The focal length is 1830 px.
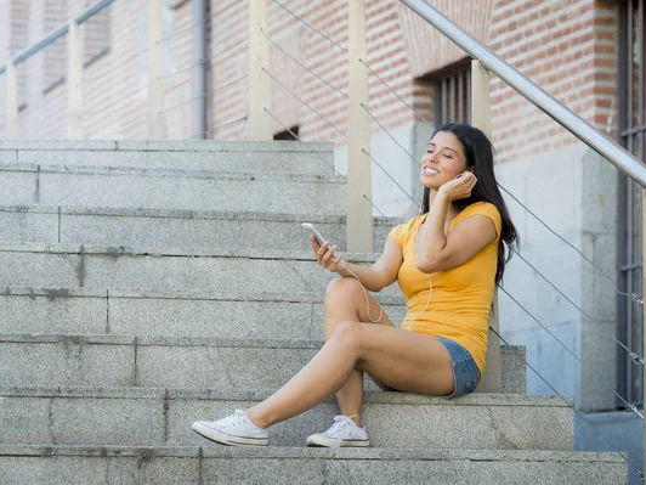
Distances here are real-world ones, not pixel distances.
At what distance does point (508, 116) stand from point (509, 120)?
3 cm

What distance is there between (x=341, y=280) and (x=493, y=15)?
5217mm

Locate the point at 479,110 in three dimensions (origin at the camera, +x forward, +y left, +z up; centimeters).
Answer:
(642, -55, 46)

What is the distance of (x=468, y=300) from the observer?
240 inches

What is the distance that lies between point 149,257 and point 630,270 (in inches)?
130

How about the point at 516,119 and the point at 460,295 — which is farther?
the point at 516,119

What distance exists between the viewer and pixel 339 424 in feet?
18.8

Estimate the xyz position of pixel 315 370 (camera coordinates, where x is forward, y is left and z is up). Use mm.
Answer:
(5645, 24, -393)

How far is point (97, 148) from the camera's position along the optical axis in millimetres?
9136

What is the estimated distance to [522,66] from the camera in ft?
34.5

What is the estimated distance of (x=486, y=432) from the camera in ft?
19.7

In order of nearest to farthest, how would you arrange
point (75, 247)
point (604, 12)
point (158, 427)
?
point (158, 427)
point (75, 247)
point (604, 12)

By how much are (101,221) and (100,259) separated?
1.94 ft

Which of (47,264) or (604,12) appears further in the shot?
(604,12)

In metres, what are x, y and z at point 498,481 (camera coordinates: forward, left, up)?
(5.71, -0.55, -0.75)

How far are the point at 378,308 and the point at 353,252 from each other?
52.3 inches

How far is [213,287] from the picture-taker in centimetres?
716

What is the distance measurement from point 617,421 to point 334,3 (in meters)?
5.14

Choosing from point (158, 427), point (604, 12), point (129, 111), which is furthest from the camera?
point (129, 111)

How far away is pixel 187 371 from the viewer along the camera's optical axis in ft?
20.7

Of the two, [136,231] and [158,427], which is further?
[136,231]

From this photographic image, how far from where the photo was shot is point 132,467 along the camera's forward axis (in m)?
5.41

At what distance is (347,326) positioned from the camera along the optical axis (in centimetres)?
575
